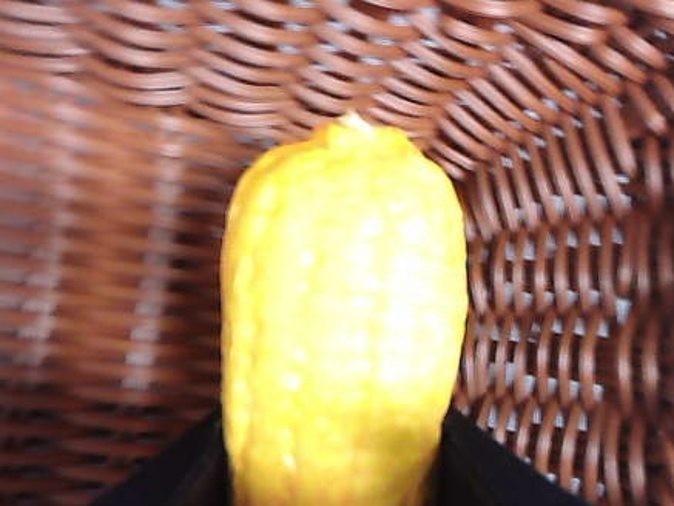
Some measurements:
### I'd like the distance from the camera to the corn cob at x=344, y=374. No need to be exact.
approx. 10 cm

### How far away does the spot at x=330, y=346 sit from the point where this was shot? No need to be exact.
approx. 10 cm

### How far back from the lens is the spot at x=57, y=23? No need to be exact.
approx. 16 cm

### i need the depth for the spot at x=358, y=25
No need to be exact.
approx. 16 cm

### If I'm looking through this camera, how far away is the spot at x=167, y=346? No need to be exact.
approx. 18 cm

